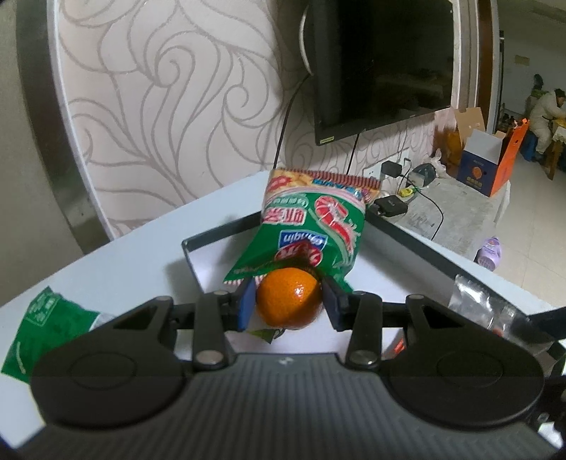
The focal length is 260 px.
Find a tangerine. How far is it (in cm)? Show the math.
Position in the image: (289, 296)
Endpoints: (288, 267), (288, 328)
Span in pixels = 328 - 267 = 61 px
True span: about 3.5 cm
Distance from the camera = focal length * true span / span in pixels = 260 * 3.5 / 61 = 14.9 cm
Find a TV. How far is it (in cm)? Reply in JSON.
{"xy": [380, 59], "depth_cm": 56.0}
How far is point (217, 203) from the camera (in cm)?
36.0
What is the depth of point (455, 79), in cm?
116.2
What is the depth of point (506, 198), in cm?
111.4
